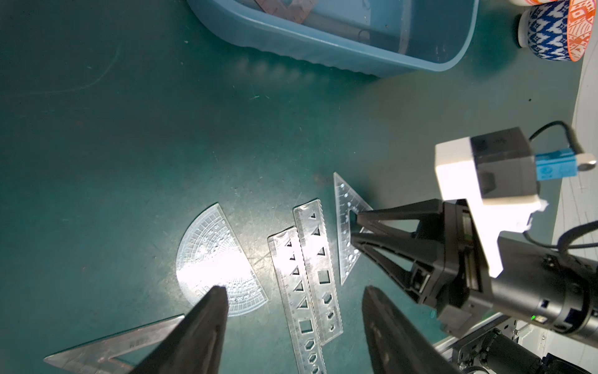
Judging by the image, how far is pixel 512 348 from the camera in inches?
14.54

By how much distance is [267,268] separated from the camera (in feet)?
0.665

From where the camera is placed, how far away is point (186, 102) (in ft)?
0.520

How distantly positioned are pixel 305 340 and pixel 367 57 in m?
0.263

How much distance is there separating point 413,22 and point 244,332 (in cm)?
34.3

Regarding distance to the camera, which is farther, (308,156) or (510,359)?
(510,359)

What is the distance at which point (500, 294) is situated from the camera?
0.162 meters

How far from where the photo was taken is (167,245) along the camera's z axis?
166 mm

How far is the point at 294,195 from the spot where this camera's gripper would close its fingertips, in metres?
0.115

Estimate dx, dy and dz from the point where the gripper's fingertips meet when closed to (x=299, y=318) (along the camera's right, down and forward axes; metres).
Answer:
(0.003, 0.087, 0.129)

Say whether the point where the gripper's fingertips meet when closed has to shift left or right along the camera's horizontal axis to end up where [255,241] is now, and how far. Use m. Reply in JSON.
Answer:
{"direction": "left", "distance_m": 0.038}

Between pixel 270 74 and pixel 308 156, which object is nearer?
pixel 270 74

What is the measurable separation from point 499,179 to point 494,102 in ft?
0.960

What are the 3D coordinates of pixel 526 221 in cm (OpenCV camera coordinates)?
(14.2, 2.3, 12.8)

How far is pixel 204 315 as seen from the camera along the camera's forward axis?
75 mm

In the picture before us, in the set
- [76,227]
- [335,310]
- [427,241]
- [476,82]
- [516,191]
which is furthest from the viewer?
[476,82]

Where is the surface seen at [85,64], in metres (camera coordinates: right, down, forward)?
(-0.135, -0.071, 0.134)

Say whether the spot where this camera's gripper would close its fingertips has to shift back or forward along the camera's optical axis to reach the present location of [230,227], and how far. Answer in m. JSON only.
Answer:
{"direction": "forward", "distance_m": 0.087}

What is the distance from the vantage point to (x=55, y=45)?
0.127 meters

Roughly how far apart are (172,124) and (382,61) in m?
0.162

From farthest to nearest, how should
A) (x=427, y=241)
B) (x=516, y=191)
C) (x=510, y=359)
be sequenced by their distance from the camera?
(x=510, y=359)
(x=427, y=241)
(x=516, y=191)

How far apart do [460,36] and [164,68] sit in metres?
0.239

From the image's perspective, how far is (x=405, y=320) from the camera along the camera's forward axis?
0.072 metres

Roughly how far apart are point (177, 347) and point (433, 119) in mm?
321

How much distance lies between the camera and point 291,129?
19.4cm

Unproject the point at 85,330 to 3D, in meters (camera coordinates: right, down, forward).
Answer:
(-0.152, 0.101, 0.151)

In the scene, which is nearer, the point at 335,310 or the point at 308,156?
the point at 308,156
